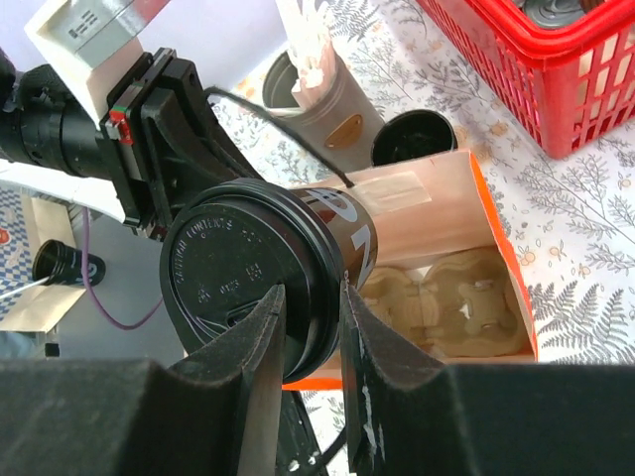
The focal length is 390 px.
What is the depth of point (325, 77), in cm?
40.1
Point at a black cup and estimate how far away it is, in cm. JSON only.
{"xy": [420, 133], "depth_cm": 43.9}
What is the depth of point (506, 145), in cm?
46.6
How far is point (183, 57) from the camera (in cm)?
72.7
